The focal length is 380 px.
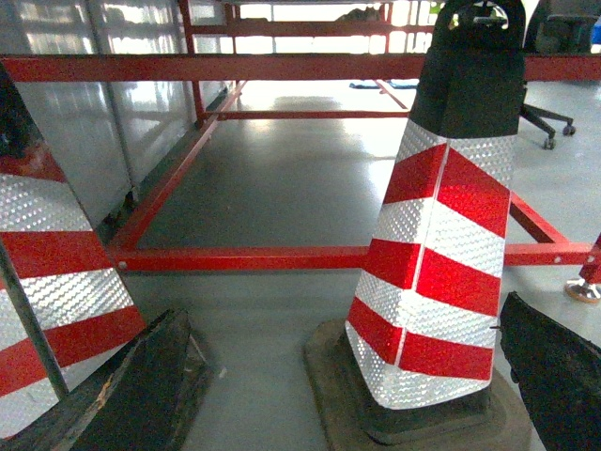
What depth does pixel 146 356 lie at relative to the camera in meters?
0.079

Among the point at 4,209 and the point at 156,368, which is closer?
the point at 156,368

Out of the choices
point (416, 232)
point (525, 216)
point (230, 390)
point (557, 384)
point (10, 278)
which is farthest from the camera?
point (525, 216)

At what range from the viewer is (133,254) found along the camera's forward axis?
2.789ft

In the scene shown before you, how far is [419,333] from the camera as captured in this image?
20.95 inches

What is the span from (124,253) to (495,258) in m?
0.746

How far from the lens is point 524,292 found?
3.172 feet

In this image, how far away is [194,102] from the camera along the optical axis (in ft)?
6.404

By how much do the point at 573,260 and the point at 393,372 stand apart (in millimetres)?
608

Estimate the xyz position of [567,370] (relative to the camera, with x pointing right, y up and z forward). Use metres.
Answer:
(0.054, -0.028, 0.079)

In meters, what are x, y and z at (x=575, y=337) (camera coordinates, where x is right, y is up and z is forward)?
(0.054, -0.021, 0.077)

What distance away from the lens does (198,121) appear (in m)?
1.990

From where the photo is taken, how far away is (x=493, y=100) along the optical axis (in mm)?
423

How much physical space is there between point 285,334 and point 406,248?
1.407 feet

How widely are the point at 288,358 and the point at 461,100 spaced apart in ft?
1.898

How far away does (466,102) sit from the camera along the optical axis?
1.373 ft

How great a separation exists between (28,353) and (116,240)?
52.0 cm

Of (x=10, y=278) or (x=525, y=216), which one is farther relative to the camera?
(x=525, y=216)

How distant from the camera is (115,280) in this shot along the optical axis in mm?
547

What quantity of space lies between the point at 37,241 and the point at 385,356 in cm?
48.2

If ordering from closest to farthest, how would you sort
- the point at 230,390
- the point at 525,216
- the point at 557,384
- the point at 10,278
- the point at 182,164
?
the point at 557,384, the point at 10,278, the point at 230,390, the point at 525,216, the point at 182,164

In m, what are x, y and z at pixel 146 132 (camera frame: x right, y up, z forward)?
(-0.589, 0.373, 1.374)

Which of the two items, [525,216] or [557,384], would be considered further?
[525,216]
